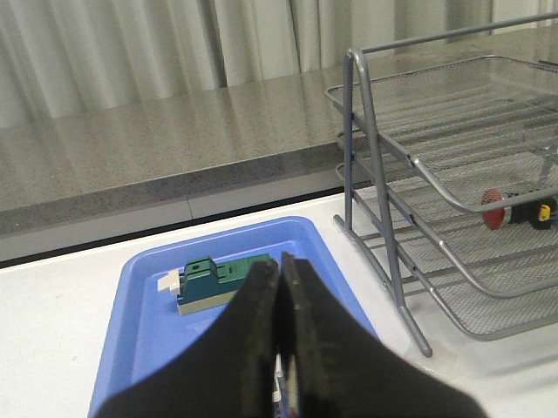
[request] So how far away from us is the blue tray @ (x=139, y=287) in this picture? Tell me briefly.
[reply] Close to 56.0 cm.
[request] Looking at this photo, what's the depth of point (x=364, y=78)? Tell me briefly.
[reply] 39.9 cm, roughly.
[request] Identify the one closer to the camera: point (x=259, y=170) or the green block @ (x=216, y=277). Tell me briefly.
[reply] The green block @ (x=216, y=277) is closer.
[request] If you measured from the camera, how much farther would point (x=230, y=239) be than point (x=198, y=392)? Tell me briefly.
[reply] Depth difference is 54.4 cm.
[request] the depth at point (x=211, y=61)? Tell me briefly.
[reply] Approximately 116.5 cm.
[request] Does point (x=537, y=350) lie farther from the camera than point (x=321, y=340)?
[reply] Yes.
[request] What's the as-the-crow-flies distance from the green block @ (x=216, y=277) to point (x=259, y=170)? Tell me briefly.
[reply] Somewhere around 23.6 cm.
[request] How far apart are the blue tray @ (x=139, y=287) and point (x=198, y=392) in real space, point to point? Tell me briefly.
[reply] approx 53.6 cm
